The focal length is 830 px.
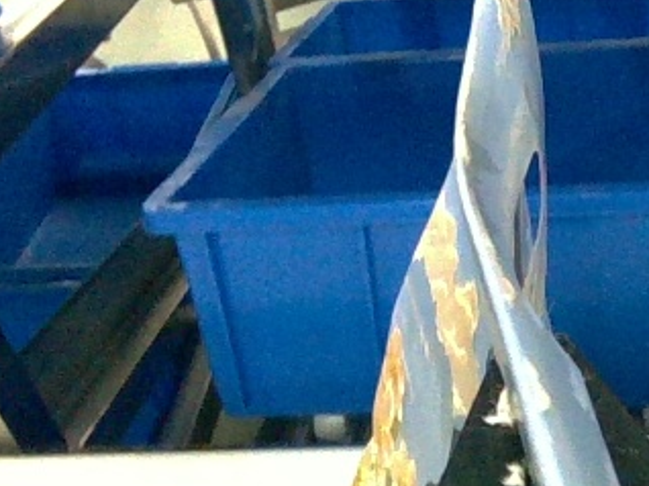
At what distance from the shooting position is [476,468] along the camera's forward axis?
7.4 cm

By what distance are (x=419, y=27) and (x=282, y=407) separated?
61.3 centimetres

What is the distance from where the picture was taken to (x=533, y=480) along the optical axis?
0.074m

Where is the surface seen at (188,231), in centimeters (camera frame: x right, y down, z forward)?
(-8.2, -0.8, 53.4)

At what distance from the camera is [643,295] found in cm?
49.1

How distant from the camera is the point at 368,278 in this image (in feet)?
1.728

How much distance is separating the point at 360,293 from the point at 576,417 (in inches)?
18.03

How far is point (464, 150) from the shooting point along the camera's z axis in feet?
0.374

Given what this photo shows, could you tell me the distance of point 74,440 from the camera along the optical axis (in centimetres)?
65.3

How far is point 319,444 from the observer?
2.020ft

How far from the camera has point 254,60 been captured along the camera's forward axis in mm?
1068

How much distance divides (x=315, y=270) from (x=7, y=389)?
207 mm

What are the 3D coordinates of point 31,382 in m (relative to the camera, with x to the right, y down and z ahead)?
(-0.189, 0.090, 0.586)

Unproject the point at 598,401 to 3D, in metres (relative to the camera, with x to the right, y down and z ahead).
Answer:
(0.027, 0.016, 0.081)

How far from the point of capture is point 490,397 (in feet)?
0.268

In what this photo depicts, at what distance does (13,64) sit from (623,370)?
51.1 cm

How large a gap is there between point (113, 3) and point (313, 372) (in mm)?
447

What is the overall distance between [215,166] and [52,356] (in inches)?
7.70
